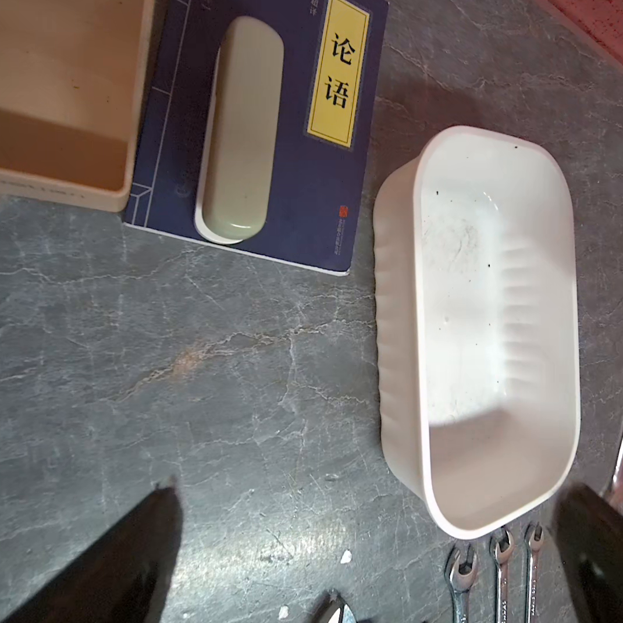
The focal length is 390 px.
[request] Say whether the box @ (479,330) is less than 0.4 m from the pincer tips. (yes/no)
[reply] yes
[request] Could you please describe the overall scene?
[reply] A grey, marble-patterned surface is seen from above, with a white rectangular container on the right and a tan container at the top left. A pale, rounded object rests on a dark blue book with a yellow title label. Some metal wrenches lie near the bottom right, and dark gripper fingers show at the lower edges.
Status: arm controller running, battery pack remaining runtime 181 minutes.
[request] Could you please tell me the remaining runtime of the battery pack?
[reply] The battery pack has 181 minutes of runtime remaining.
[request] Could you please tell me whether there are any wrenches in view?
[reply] Yes, there are wrenches near the bottom right of the photo.
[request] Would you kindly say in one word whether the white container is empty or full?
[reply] Empty
